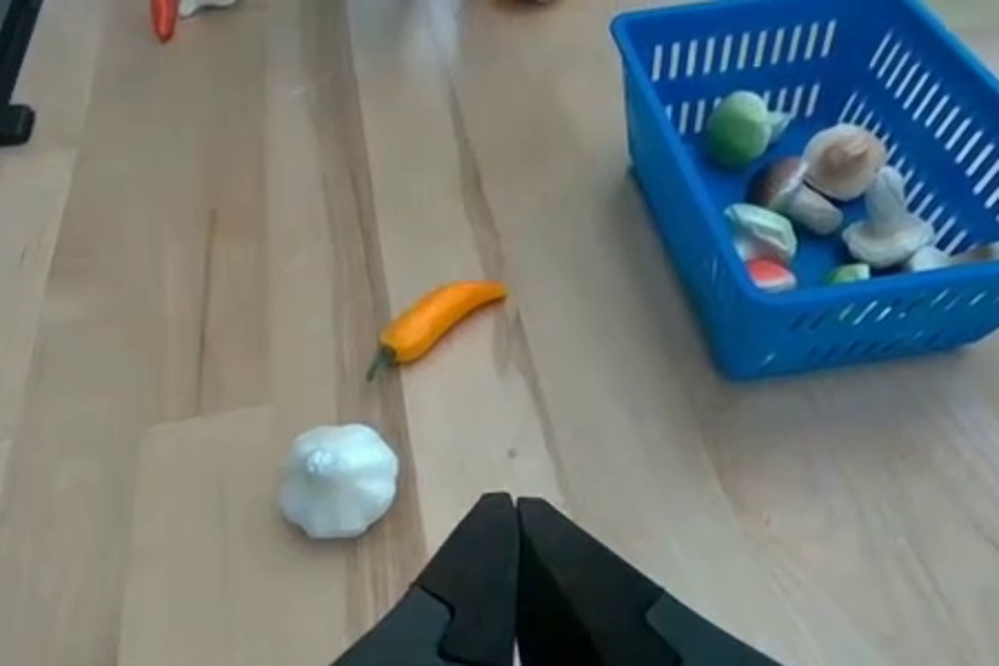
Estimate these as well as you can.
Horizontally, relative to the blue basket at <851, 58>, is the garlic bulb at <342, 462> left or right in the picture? left
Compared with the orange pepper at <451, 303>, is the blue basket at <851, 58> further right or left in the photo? right
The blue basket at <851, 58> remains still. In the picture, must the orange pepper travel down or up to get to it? up
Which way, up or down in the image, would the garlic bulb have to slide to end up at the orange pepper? up
